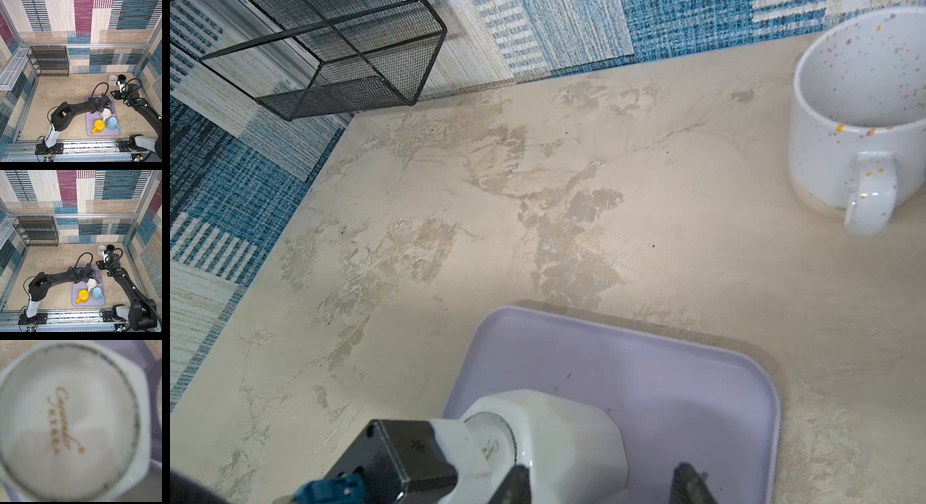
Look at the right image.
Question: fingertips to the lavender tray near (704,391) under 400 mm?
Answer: Yes

